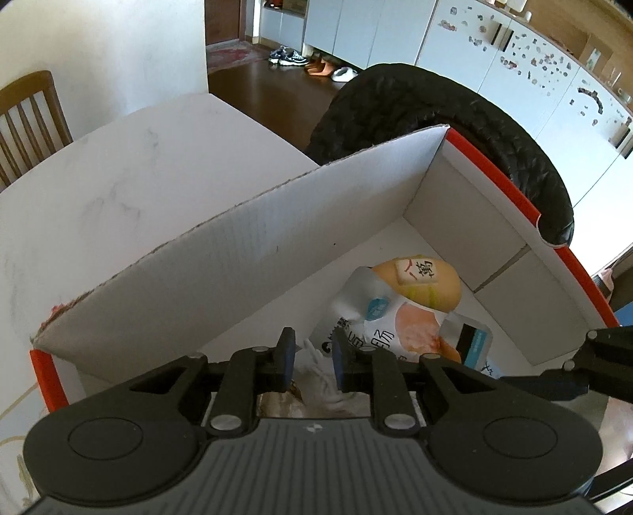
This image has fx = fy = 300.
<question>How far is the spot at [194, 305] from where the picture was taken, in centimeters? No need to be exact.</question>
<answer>14 centimeters</answer>
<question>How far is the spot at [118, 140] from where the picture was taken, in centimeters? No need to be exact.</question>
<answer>29 centimeters</answer>
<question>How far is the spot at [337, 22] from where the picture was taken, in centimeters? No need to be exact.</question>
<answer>155 centimeters</answer>
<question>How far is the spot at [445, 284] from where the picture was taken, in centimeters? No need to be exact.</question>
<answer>19 centimeters</answer>
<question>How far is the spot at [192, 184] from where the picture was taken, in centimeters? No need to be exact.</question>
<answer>27 centimeters</answer>
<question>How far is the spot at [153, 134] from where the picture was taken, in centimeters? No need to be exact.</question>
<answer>30 centimeters</answer>
